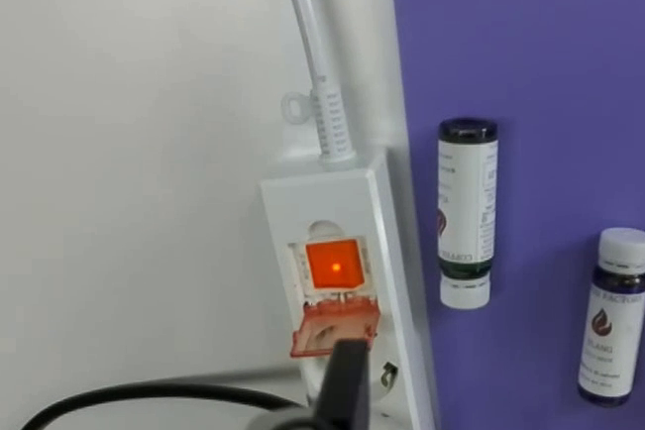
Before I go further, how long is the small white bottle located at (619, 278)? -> 8.0 cm
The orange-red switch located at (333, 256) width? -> 2.1 cm
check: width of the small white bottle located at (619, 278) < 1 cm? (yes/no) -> No
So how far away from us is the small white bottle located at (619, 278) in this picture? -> 30.3 cm
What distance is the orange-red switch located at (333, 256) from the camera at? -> 29.6 cm
